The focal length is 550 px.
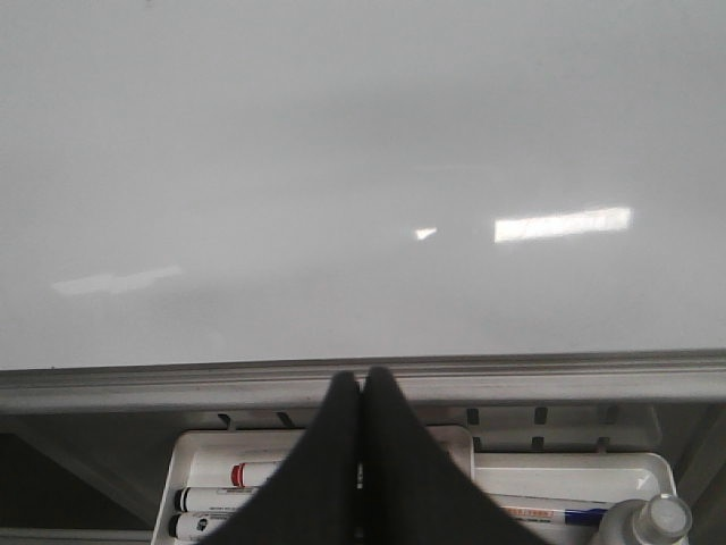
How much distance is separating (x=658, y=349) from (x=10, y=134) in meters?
0.277

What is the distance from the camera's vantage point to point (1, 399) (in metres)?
0.252

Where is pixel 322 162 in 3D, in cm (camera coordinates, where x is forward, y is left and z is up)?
(21.8, 1.8, 3.8)

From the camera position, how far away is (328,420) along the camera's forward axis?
0.090 metres

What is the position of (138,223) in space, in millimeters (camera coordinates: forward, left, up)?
(236, 97, 16)

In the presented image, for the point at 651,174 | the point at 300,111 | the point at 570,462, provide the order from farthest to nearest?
the point at 570,462
the point at 300,111
the point at 651,174

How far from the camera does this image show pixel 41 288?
0.249 meters

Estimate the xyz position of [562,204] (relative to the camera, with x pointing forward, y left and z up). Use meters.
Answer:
(0.203, -0.071, 0.020)

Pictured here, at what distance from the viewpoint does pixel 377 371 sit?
0.366ft

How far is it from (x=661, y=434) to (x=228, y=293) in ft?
0.816

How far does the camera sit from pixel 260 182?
22.4cm

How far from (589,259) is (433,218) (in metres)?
0.058

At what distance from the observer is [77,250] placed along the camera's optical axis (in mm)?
243

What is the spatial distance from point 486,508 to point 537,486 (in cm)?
30.9

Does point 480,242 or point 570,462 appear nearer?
point 480,242

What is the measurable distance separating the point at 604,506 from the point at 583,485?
0.015 metres

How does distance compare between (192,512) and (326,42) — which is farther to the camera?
(192,512)

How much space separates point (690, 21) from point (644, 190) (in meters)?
0.058

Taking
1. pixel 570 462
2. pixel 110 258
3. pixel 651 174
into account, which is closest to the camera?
pixel 651 174

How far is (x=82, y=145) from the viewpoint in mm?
238

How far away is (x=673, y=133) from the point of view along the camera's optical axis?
0.194 m

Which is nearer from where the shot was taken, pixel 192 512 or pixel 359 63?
pixel 359 63

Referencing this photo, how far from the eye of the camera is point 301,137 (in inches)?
8.63
